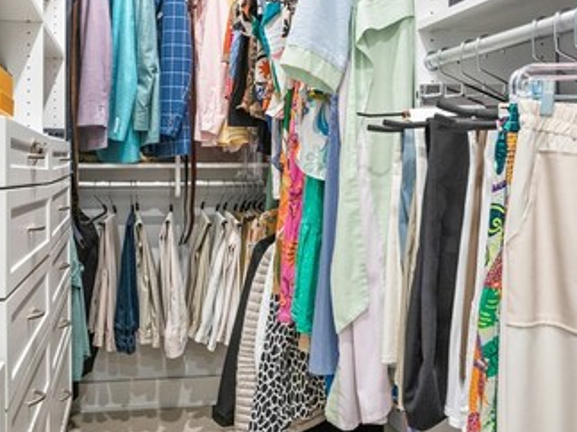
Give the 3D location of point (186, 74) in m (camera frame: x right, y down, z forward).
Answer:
(-0.43, -0.60, 2.46)

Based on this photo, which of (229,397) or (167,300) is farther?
(167,300)

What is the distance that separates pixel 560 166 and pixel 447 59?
56cm

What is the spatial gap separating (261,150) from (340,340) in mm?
1169

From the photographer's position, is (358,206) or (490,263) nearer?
(490,263)

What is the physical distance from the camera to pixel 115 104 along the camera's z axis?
2410mm

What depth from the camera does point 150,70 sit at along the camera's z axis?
242cm

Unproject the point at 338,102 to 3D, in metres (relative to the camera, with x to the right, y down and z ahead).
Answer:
(0.12, -0.28, 1.46)

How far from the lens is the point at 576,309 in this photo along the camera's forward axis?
2.93 feet

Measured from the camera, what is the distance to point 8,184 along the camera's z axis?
3.66 feet

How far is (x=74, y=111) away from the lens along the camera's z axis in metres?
2.33

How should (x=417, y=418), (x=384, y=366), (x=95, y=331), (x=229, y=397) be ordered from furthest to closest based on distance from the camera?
(x=95, y=331)
(x=229, y=397)
(x=384, y=366)
(x=417, y=418)

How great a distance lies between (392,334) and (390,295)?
9 centimetres

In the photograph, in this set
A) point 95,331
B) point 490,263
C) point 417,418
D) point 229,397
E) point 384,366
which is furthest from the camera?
point 95,331

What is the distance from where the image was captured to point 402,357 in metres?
1.24

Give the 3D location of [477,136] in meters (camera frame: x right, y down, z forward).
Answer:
(0.34, -0.15, 1.08)

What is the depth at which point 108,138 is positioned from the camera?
243 centimetres

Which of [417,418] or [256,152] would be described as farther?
[256,152]

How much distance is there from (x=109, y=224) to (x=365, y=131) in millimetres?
1595

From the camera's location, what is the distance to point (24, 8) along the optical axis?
1567 millimetres

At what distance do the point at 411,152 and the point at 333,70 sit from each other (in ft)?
0.95

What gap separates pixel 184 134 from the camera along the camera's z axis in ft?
8.30

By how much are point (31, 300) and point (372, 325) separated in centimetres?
79
